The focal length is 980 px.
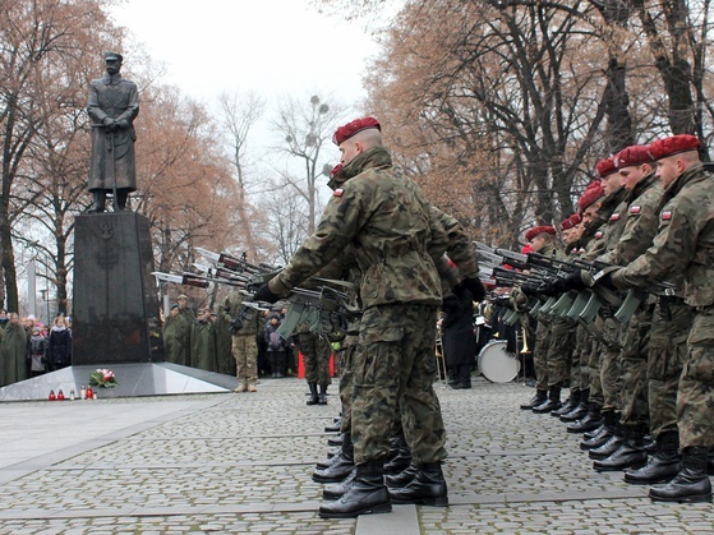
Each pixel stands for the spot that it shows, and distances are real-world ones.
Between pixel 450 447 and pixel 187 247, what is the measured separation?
39728mm

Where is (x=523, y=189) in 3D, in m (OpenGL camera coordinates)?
(4.58, 2.15, -27.02)

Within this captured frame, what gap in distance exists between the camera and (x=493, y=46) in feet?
79.1

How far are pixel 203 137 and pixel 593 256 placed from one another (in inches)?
1644

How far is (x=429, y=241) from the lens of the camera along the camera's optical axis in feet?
20.2

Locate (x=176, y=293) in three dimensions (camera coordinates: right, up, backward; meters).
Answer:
(-9.64, -1.37, -53.01)

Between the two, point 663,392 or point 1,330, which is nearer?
point 663,392

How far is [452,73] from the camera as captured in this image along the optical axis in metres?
23.4

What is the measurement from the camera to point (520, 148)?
26341mm

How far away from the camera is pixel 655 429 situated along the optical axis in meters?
6.28

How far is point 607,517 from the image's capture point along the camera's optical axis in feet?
17.0

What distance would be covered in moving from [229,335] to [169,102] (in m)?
23.6

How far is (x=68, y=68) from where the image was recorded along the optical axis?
32905 millimetres

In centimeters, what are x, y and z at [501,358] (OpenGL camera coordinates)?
(246, -155, -1672)

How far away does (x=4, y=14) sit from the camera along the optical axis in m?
30.9

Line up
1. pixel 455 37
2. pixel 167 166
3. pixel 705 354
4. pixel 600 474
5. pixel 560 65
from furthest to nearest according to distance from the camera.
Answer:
pixel 167 166, pixel 560 65, pixel 455 37, pixel 600 474, pixel 705 354

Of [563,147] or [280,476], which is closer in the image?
[280,476]

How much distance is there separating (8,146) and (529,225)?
17821 millimetres

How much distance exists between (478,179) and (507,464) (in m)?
19.0

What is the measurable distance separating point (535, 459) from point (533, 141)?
18878 mm

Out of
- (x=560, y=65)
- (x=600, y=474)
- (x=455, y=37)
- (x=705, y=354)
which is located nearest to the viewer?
(x=705, y=354)

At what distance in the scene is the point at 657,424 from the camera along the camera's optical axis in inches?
247

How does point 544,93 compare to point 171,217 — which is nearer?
point 544,93
